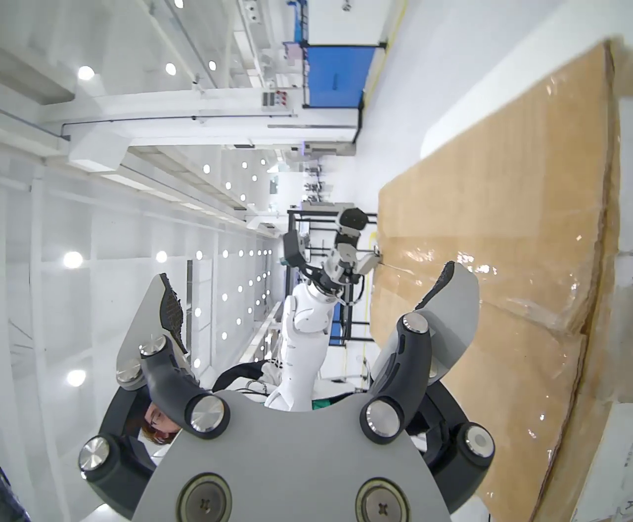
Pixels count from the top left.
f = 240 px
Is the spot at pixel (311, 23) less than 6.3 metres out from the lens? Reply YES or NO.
YES.
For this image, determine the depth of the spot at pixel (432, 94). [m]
1.8 metres.
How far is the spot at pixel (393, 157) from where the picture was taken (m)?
2.7 metres.
